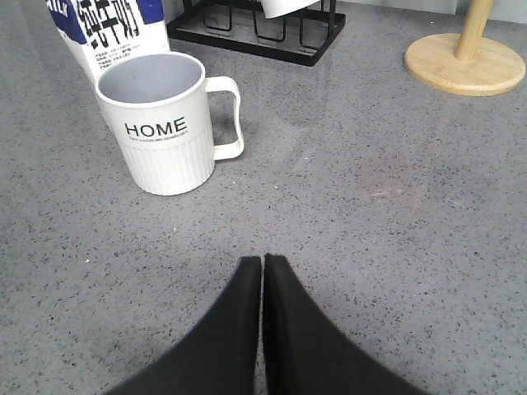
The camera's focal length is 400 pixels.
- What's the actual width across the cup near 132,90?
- ~4.1 in
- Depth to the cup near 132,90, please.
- ~13.7 in
